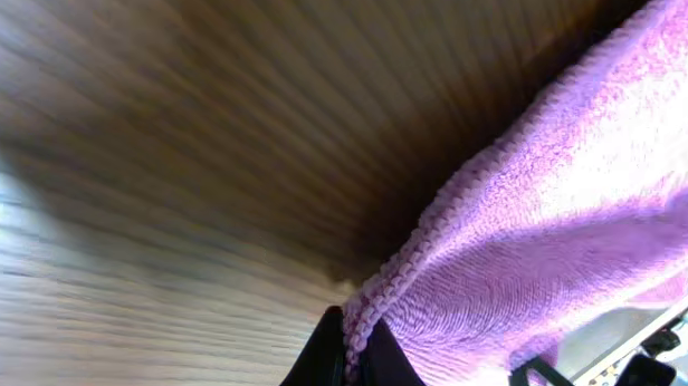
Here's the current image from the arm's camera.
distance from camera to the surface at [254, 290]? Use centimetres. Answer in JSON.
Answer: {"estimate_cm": 9.1}
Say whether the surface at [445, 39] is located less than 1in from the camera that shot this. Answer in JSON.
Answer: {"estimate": false}
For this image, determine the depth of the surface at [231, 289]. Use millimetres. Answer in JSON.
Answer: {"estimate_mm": 87}
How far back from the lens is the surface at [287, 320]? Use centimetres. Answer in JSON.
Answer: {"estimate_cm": 10.7}
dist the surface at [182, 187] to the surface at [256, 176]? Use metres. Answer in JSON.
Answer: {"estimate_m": 0.013}
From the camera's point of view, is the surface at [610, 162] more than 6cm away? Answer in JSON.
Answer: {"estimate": true}
